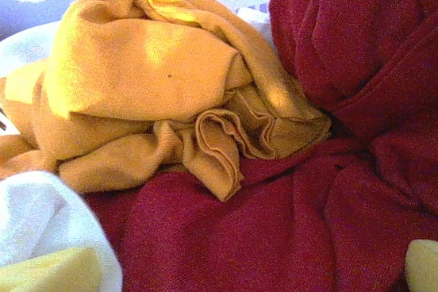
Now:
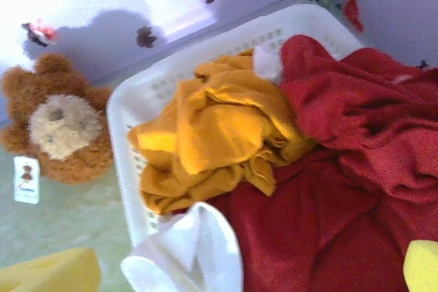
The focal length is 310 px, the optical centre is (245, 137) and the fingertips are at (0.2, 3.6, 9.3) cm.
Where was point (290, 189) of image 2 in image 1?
[270, 196]
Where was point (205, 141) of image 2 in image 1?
[108, 62]
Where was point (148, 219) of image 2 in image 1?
out of view
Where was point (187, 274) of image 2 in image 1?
out of view
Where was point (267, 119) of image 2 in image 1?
[241, 58]
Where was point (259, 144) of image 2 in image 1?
[219, 94]
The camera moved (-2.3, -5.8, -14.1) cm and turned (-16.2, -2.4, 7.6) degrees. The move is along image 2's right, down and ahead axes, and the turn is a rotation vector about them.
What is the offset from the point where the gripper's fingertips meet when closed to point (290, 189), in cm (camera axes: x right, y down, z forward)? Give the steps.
Match in image 1: (270, 196)
Lens distortion: small
Without the rotation = (270, 196) rotated by (16.2, 2.4, -7.6) degrees = (285, 103)
Disparity in y = 103 - 189 = -86 px
Pixels from centre = 103 - 137 = -34 px
Depth = (focal length × move down - pixels from centre × move ahead) / disparity = (310 × (-5.8) - (-34) × (-14.1)) / (-86) = (-1798 - 479.4) / (-86) = -2277.4 / (-86) = 26.5 cm
Right of the camera = (x - centre x) × depth / focal length = (290 - 245) × 26.5 / 310 = 3.8 cm
Down from the camera = (y - centre y) × depth / focal length = (189 - 137) × 26.5 / 310 = 4.4 cm
Offset = (right, down, depth) - fingertips = (3.8, 4.4, 26.5) - (0.2, 3.6, 9.3) = (3.6, 0.8, 17.2) cm
Between the fingers? no
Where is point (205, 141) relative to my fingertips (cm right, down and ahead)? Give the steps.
Match in image 1: (108, 62)
Lens distortion: small
Without the rotation = (108, 62) rotated by (16.2, 2.4, -7.6) degrees = (94, -17)
Disparity in y = -17 - 141 = -158 px
Pixels from centre = -17 - 137 = -154 px
Depth = (focal length × move down - pixels from centre × move ahead) / disparity = (310 × (-5.8) - (-154) × (-14.1)) / (-158) = (-1798 - 2171.4) / (-158) = -3969.4 / (-158) = 25.1 cm
Right of the camera = (x - centre x) × depth / focal length = (205 - 245) × 25.1 / 310 = -3.2 cm
Down from the camera = (y - centre y) × depth / focal length = (141 - 137) × 25.1 / 310 = 0.3 cm
Offset = (right, down, depth) - fingertips = (-3.2, 0.3, 25.1) - (0.2, 3.6, 9.3) = (-3.4, -3.3, 15.8) cm
Between the fingers? no
